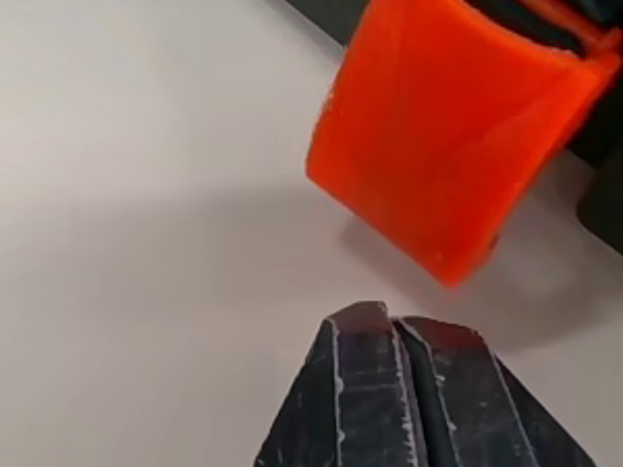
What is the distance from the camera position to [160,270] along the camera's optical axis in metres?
0.130

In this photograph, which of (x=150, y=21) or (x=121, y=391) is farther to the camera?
(x=150, y=21)

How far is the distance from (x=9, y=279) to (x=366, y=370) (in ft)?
0.241

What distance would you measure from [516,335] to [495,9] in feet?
0.156

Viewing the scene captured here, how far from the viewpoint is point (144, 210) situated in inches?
5.29

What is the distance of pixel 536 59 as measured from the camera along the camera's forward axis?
0.300ft

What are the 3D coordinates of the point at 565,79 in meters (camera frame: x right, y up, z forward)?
(0.028, 0.017, 0.091)

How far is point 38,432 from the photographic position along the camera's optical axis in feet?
0.389

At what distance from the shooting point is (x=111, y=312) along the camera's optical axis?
0.416ft

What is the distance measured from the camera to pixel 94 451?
117 mm

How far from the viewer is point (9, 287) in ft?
0.421

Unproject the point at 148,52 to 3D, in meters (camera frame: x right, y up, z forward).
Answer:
(-0.028, 0.031, 0.148)

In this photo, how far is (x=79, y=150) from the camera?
0.139 metres

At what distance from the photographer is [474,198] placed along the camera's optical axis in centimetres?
10.0

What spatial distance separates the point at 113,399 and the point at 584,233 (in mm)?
76

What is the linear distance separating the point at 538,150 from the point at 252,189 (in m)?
0.054

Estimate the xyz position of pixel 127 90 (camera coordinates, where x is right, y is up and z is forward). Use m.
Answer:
(-0.031, 0.024, 0.145)

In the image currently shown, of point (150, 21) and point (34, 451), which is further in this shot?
point (150, 21)

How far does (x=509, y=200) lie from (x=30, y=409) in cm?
7.4
